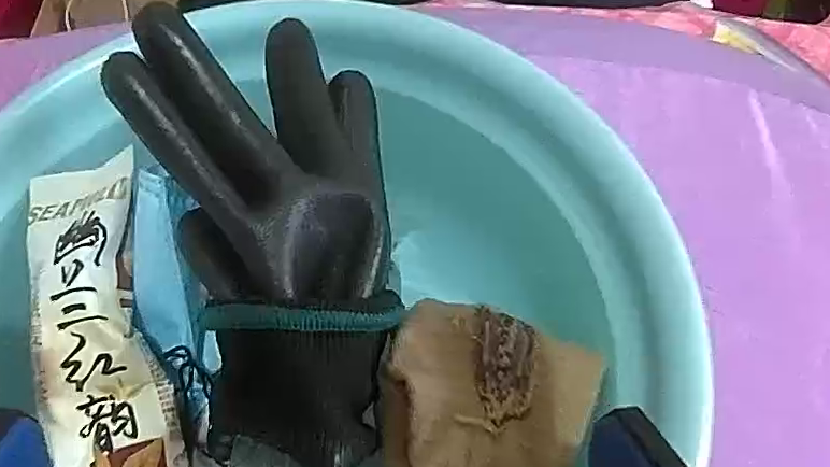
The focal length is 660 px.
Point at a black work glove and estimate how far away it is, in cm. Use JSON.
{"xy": [283, 240], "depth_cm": 18.4}
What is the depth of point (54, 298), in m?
0.21
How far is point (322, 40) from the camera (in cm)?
24.3
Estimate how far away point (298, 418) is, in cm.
17.4
